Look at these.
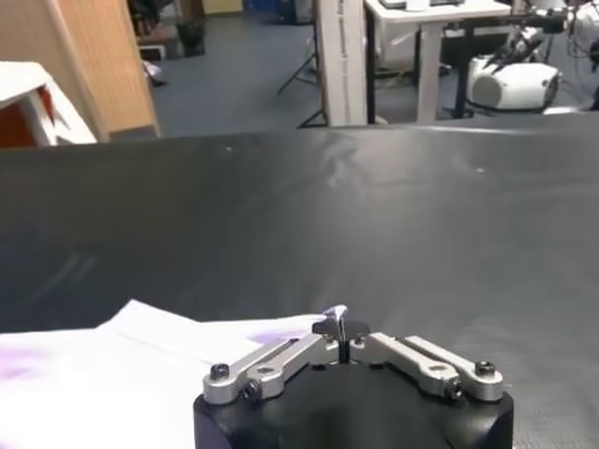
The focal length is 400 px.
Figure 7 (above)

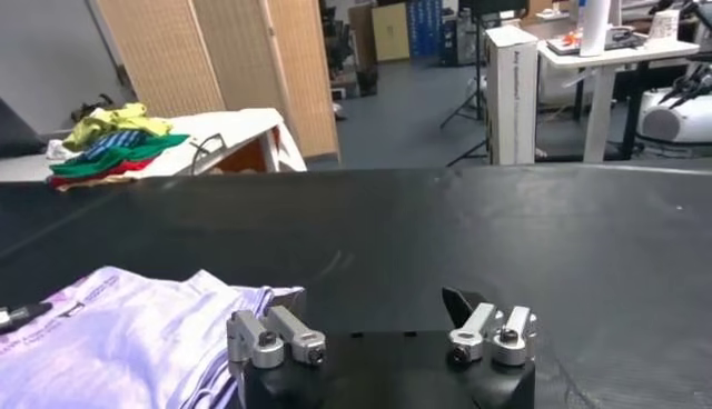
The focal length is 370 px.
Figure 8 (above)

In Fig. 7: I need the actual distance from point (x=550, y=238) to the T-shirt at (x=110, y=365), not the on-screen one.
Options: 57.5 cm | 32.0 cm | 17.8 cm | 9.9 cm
32.0 cm
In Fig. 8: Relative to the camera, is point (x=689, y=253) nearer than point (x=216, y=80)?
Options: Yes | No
Yes
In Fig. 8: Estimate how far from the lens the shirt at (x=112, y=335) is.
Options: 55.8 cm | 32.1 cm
32.1 cm
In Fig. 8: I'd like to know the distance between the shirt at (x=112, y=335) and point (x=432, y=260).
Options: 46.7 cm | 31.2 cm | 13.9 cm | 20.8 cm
31.2 cm
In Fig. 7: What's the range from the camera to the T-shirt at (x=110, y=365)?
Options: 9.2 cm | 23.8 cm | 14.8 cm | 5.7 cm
23.8 cm
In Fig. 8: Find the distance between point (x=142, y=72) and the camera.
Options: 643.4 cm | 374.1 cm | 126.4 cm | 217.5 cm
217.5 cm
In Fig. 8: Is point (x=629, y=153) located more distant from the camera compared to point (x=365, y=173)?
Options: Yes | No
Yes
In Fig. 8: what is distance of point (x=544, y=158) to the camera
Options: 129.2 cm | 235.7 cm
235.7 cm
